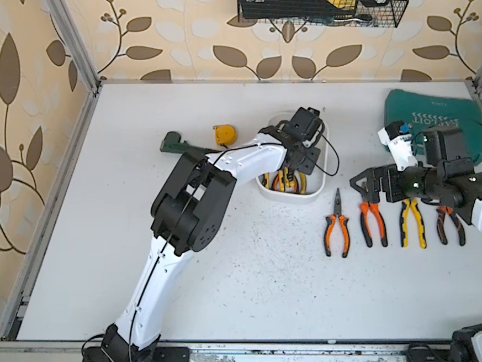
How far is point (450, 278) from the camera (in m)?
0.872
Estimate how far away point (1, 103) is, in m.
0.862
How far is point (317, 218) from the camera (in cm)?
95.0
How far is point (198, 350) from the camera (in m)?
0.784
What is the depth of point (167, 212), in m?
0.599
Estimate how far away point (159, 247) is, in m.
0.610
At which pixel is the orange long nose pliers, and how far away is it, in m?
(331, 219), 0.935 m
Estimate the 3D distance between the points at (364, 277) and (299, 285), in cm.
14.2
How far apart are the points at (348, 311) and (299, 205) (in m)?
0.251
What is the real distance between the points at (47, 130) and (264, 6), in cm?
63.3
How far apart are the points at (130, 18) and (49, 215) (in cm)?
54.6
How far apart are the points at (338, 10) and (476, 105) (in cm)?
60.6
